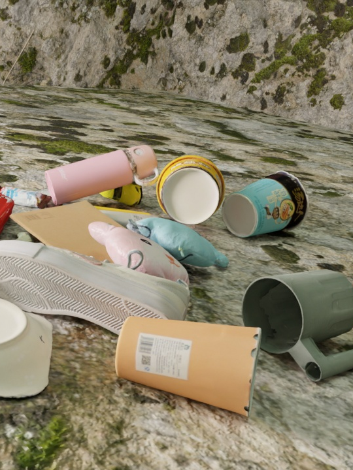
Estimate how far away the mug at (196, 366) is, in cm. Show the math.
Edges: (115, 352), (254, 372)
Actual size: about 12.8 cm
Size in pixels = sqrt((254 - 115)^2 + (372 - 352)^2) = 140 px
Focal length: about 600 px
Depth = focal length * actual size / size in pixels = 600 * 12.8 / 140 = 54.9 cm
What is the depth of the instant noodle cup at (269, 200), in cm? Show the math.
Edges: (225, 225), (304, 190)
Actual size: about 14.9 cm
Size in pixels = sqrt((304 - 225)^2 + (225 - 190)^2) = 86 px
Depth = focal length * actual size / size in pixels = 600 * 14.9 / 86 = 104.0 cm
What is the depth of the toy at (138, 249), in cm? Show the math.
Edges: (90, 235), (184, 268)
Actual size: about 12.7 cm
Size in pixels = sqrt((184 - 90)^2 + (268 - 235)^2) = 100 px
Depth = focal length * actual size / size in pixels = 600 * 12.7 / 100 = 76.2 cm
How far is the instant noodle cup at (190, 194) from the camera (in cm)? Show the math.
Edges: (190, 154), (190, 225)
Actual size: about 11.8 cm
Size in pixels = 225 - 154 = 71 px
Depth = focal length * actual size / size in pixels = 600 * 11.8 / 71 = 99.7 cm
